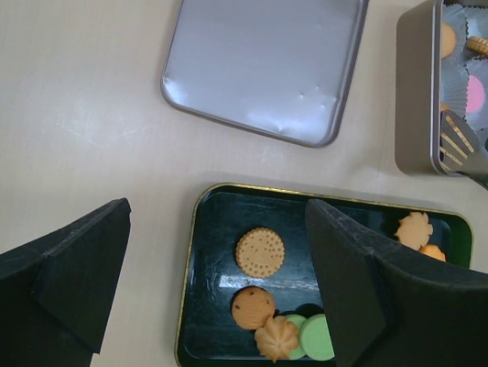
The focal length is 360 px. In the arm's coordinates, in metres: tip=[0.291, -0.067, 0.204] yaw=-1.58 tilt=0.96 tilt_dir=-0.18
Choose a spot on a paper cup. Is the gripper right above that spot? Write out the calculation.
Paper cup: pixel (486, 71)
Spot straight below the gripper: (176, 194)
Error right in the picture ≈ 0.338 m
Error up in the picture ≈ 0.133 m
Picture right, in the arm's axes = (cos(yaw), sin(yaw)) = (cos(-1.58), sin(-1.58)) = (-0.009, -1.000)
Picture up, in the arm's axes = (-sin(yaw), cos(yaw)) = (1.000, -0.009)
Move = error right * picture right + error up * picture up = 0.338 * (-0.009, -1.000) + 0.133 * (1.000, -0.009) = (0.130, -0.339) m
Target = tip + move = (0.291, -0.067) + (0.130, -0.339) = (0.421, -0.406) m
Length of the move = sqrt(0.130^2 + (-0.339)^2) = 0.363 m
Lined up (within 0.02 m)? 0.363 >= 0.02, so no
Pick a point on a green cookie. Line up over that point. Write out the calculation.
Green cookie: pixel (313, 336)
Spot straight below the gripper: (176, 194)
Error right in the picture ≈ 0.130 m
Error up in the picture ≈ -0.139 m
Picture right, in the arm's axes = (cos(yaw), sin(yaw)) = (cos(-1.58), sin(-1.58)) = (-0.009, -1.000)
Picture up, in the arm's axes = (-sin(yaw), cos(yaw)) = (1.000, -0.009)
Move = error right * picture right + error up * picture up = 0.130 * (-0.009, -1.000) + (-0.139) * (1.000, -0.009) = (-0.140, -0.129) m
Target = tip + move = (0.291, -0.067) + (-0.140, -0.129) = (0.151, -0.196) m
Length of the move = sqrt((-0.140)^2 + (-0.129)^2) = 0.190 m
Already lined up (within 0.02 m)? 0.190 >= 0.02, so no
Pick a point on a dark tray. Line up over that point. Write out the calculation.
Dark tray: pixel (215, 350)
Spot straight below the gripper: (176, 194)
Error right in the picture ≈ 0.037 m
Error up in the picture ≈ -0.151 m
Picture right, in the arm's axes = (cos(yaw), sin(yaw)) = (cos(-1.58), sin(-1.58)) = (-0.009, -1.000)
Picture up, in the arm's axes = (-sin(yaw), cos(yaw)) = (1.000, -0.009)
Move = error right * picture right + error up * picture up = 0.037 * (-0.009, -1.000) + (-0.151) * (1.000, -0.009) = (-0.151, -0.036) m
Target = tip + move = (0.291, -0.067) + (-0.151, -0.036) = (0.140, -0.103) m
Length of the move = sqrt((-0.151)^2 + (-0.036)^2) = 0.155 m
Already lined up (within 0.02 m)? 0.155 >= 0.02, so no
